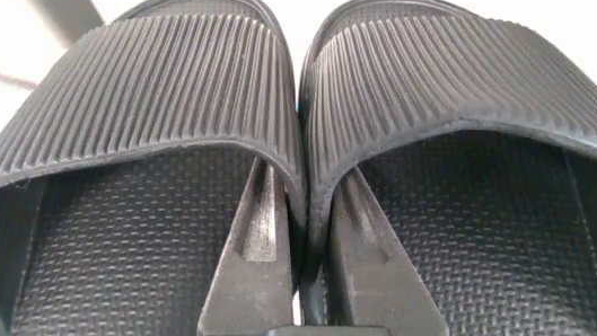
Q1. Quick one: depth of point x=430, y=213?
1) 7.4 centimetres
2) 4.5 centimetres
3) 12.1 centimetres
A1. 3

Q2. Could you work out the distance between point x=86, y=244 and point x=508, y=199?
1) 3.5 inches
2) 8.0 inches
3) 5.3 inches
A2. 3

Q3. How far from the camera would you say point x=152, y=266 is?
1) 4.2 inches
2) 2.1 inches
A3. 1

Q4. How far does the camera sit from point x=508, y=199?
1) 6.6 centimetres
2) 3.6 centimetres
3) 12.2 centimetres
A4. 3

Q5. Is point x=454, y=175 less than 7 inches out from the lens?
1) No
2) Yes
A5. 2

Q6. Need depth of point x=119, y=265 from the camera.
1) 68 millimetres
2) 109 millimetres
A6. 2

